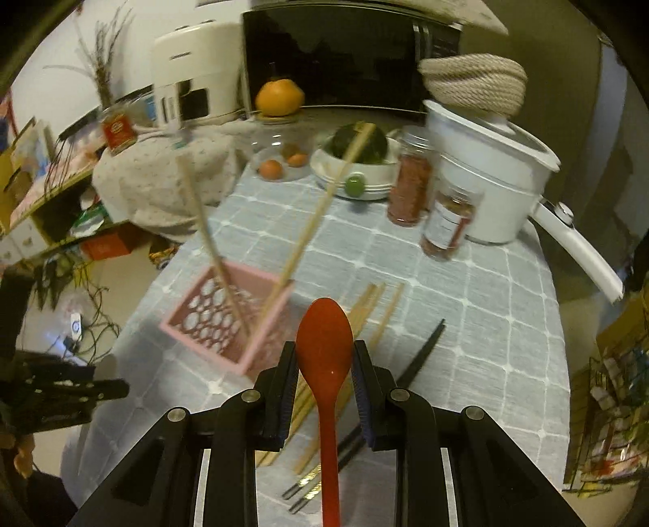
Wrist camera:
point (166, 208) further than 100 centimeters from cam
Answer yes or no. no
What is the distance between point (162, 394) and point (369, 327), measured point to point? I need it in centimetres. 23.7
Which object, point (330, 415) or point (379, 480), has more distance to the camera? point (379, 480)
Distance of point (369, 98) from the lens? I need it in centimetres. 40.4
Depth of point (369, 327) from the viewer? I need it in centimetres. 26.0
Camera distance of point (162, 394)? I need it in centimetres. 20.3
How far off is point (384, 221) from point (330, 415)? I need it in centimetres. 31.9
